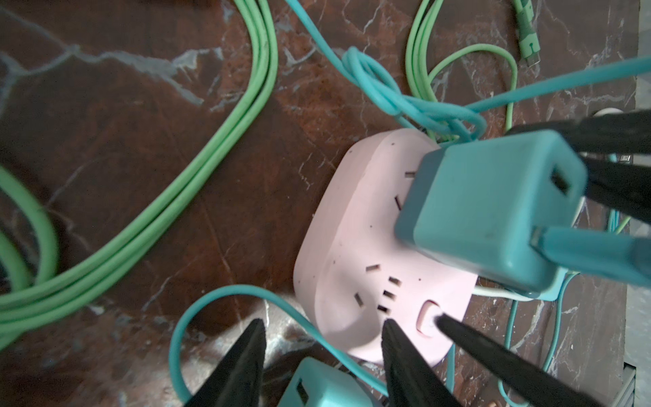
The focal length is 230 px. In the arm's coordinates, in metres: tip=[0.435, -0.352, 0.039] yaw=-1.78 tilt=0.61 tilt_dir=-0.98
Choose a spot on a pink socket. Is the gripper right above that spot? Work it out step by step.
Pink socket: at (352, 246)
Spot straight below the gripper: (322, 334)
Offset right in the image ≈ 0.010 m
Offset up in the image ≈ 0.034 m
Image right, in the arm's axes = (cos(yaw), sin(yaw)) = (cos(-1.78), sin(-1.78)) = (-0.208, -0.978)
Image up, in the arm's axes = (-sin(yaw), cos(yaw)) = (0.978, -0.208)
Move = offset right × image right + offset up × image up = 0.010 × (-0.208, -0.978) + 0.034 × (0.978, -0.208) = (0.031, -0.017) m
New position = tip + move = (0.435, -0.352) + (0.031, -0.017) = (0.466, -0.369) m
Distance to move = √(0.031² + (-0.017)²) = 0.035 m
Lined up (within 0.02 m)? 0.035 ≥ 0.02, so no
